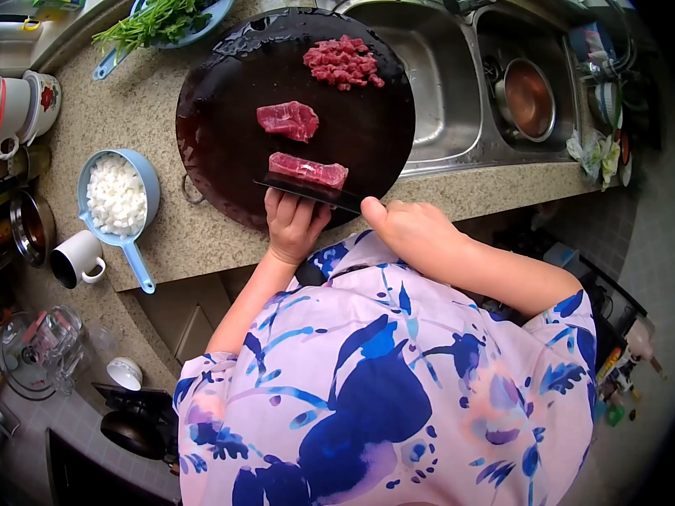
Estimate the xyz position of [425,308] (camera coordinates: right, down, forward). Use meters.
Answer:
(0.078, 0.049, 0.216)

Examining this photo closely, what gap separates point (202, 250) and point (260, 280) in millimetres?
166

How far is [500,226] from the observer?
1.72m

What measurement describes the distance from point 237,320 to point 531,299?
39.3cm

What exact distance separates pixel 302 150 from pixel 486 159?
413 mm

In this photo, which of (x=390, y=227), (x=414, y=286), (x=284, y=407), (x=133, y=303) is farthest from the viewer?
(x=133, y=303)

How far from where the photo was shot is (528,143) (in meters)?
0.65

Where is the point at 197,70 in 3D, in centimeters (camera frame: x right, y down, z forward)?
(-20.2, -27.5, 27.6)

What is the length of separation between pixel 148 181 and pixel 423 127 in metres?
0.63

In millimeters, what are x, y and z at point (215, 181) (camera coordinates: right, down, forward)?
(-186, -110, 359)

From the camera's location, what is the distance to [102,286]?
0.44m

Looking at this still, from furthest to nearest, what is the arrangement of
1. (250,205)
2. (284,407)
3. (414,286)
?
(250,205) > (414,286) > (284,407)

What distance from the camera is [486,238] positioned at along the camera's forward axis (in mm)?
1938

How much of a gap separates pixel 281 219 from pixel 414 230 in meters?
0.17

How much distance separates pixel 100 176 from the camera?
28.7 centimetres

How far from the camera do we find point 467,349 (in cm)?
17.7

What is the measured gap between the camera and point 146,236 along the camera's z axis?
0.41 meters

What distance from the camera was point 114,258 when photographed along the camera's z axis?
0.41m

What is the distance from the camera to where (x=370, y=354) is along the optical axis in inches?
7.72

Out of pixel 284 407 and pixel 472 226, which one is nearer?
pixel 284 407

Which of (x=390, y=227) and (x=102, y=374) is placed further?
(x=102, y=374)

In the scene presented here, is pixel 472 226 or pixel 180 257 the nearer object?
pixel 180 257

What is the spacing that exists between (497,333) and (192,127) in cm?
48.9
